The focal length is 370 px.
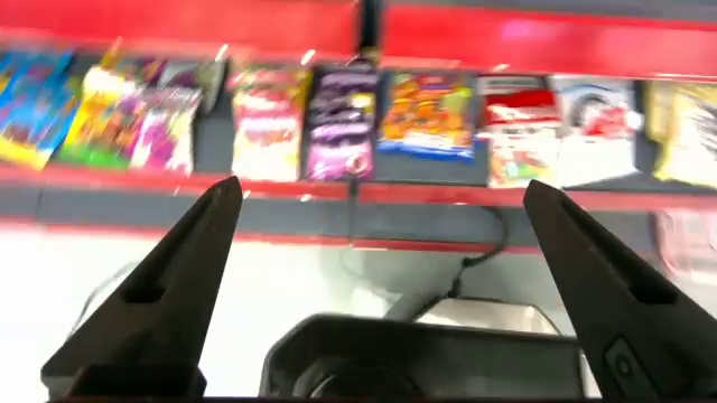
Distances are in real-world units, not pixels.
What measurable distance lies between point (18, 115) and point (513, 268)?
126.7cm

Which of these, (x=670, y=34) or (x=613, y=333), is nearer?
(x=613, y=333)

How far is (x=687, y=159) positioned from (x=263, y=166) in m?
0.75

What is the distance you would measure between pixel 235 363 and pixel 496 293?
0.82m

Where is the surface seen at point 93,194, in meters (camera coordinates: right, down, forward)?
(-0.468, -0.024, 0.652)

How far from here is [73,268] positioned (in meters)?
1.01

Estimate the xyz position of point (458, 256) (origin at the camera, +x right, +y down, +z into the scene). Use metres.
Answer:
(0.326, 0.157, 1.160)

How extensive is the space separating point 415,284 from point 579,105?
696mm

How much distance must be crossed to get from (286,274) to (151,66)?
26.39 inches

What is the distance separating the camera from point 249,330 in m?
1.07

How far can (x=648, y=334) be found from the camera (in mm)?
73

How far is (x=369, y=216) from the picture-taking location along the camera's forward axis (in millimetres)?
1031

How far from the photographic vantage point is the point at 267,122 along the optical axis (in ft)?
2.02

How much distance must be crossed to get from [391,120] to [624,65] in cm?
40.2

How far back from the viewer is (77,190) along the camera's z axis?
652 mm

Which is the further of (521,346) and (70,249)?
(70,249)

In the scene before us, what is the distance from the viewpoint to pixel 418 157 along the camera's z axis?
63.6 cm

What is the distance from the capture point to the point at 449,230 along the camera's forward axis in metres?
1.05

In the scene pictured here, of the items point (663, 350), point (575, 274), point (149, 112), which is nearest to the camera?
point (663, 350)

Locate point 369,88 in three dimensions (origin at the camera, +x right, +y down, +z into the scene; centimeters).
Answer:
(2.3, -20.4, 63.2)

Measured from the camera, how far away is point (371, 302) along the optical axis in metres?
1.14

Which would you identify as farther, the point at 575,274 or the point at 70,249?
the point at 70,249

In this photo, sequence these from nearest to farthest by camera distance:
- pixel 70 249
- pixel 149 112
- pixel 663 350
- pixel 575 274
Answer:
pixel 663 350 → pixel 575 274 → pixel 149 112 → pixel 70 249
